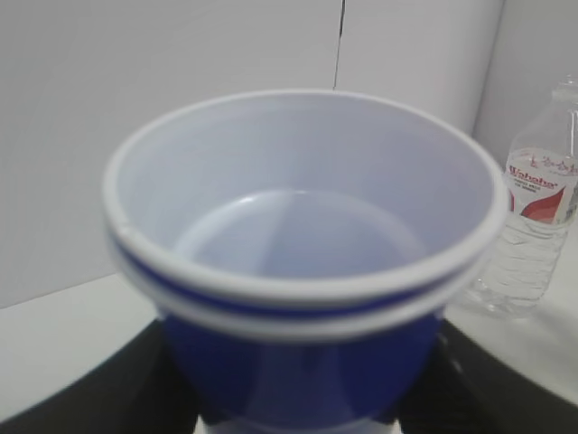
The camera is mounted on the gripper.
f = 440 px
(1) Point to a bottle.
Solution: column 533, row 227
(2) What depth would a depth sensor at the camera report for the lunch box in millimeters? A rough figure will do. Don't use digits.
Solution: Lunch box not visible.
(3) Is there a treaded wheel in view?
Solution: No.
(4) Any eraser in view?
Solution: No.
